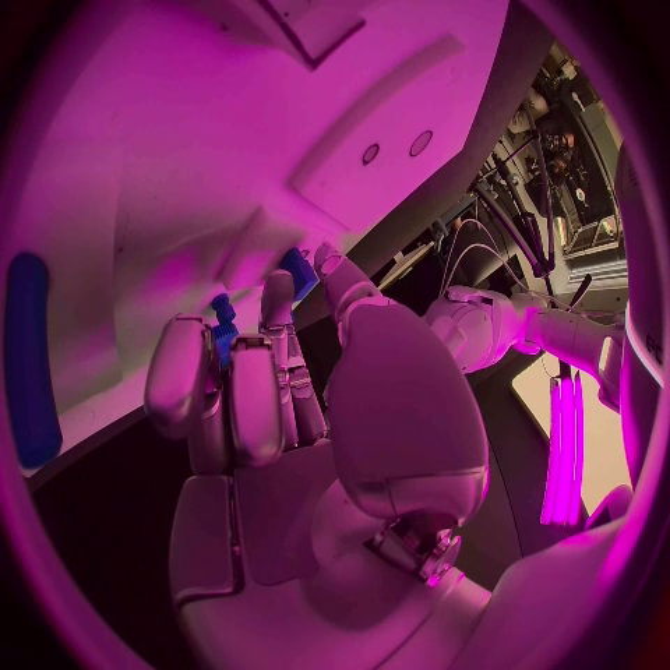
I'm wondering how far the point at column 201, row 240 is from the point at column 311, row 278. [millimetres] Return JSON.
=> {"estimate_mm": 66}
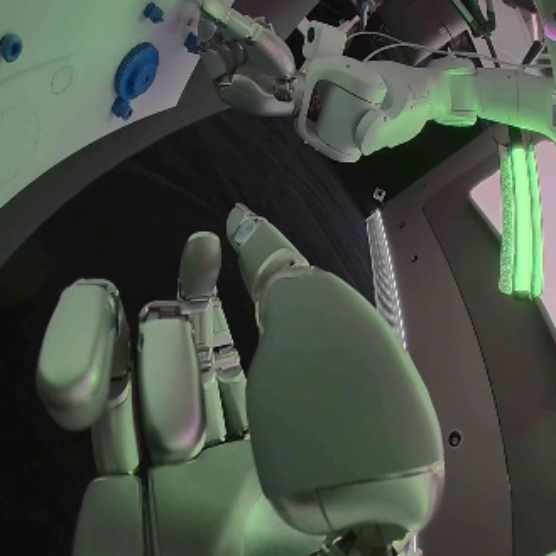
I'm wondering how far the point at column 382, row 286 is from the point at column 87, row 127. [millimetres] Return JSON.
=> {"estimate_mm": 2379}
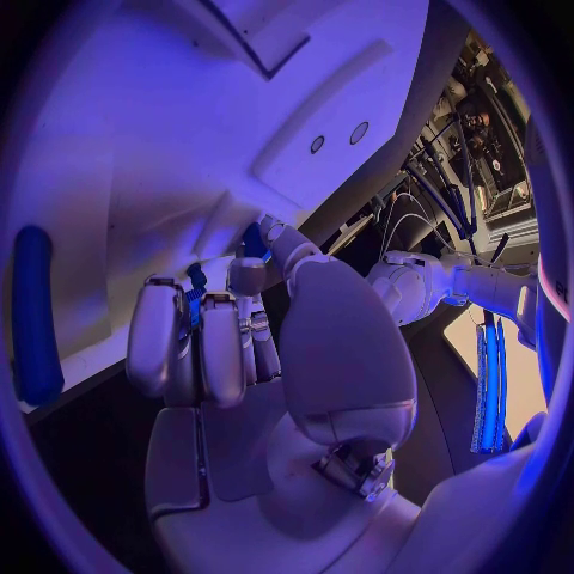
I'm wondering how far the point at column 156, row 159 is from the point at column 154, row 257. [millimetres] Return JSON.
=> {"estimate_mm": 55}
